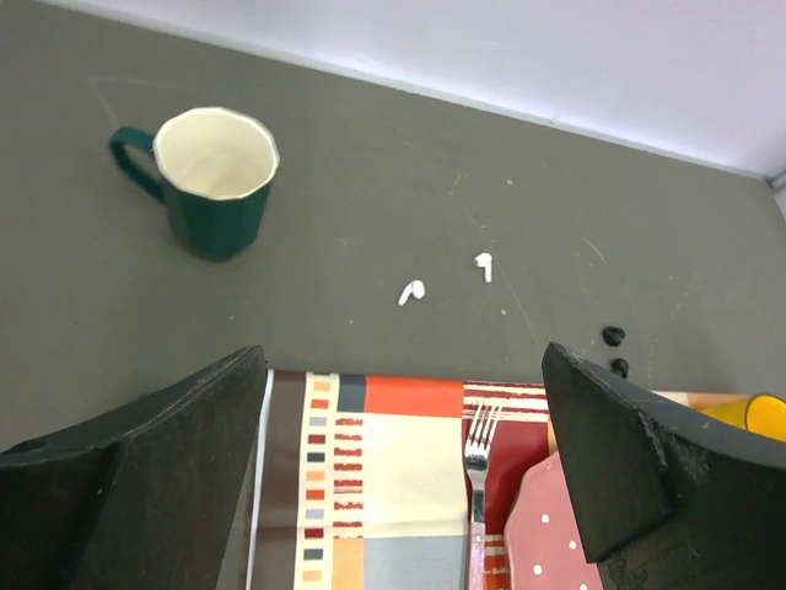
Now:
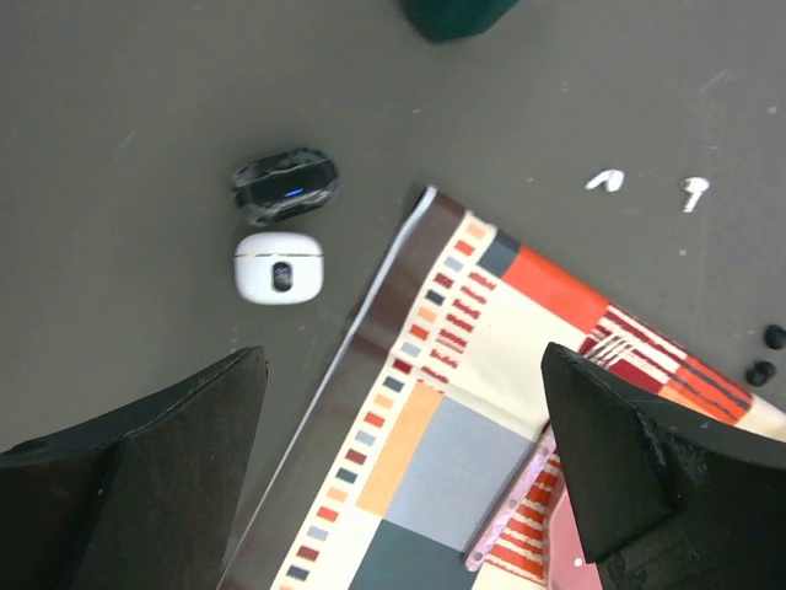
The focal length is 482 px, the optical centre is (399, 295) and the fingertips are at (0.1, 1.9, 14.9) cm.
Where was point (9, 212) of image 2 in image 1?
out of view
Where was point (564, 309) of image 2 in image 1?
[430, 407]
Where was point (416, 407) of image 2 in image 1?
[345, 563]
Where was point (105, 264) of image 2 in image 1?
out of view
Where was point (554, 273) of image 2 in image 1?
[405, 384]
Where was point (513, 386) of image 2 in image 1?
[424, 495]
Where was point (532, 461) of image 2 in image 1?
[472, 553]
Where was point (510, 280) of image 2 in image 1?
[372, 409]
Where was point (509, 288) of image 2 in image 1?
[374, 415]
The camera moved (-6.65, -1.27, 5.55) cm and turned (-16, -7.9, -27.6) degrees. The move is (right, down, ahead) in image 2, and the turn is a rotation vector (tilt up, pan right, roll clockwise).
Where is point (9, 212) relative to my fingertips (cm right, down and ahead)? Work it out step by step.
Match in image 1: out of view, so can't triangulate
Depth by eye ≈ 27.2 cm
Right of the camera ≈ -22.4 cm
Down from the camera ≈ -4.8 cm
Offset = (right, down, depth) - fingertips = (-22.4, -4.8, 27.2) - (0.1, 1.9, 14.9) = (-22.5, -6.7, 12.3) cm
Is that point where the fingertips would close? no
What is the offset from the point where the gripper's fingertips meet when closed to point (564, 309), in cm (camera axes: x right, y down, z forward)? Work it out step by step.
Match in image 1: (430, 407)
Lens distortion: small
With the camera's turn undone = (430, 407) rotated by (16, 7.9, 27.6) degrees = (470, 293)
Parallax in x = 470 - 564 = -94 px
Pixels from centre = 470 - 399 = 71 px
Depth = (focal length · move right - pixels from centre · move ahead) / parallax = (482 · (-6.65) - 71 · 5.55) / (-94) = (-3205.3 - 394.05) / (-94) = -3599.35 / (-94) = 38.3 cm
Right of the camera = (x - centre x) · depth / focal length = (564 - 399) · 38.3 / 482 = 13.1 cm
Down from the camera = (y - centre y) · depth / focal length = (309 - 295) · 38.3 / 482 = 1.1 cm
Offset = (right, down, depth) - fingertips = (13.1, 1.1, 38.3) - (0.1, 1.9, 14.9) = (13.0, -0.8, 23.4) cm
Is that point where the fingertips would close? no
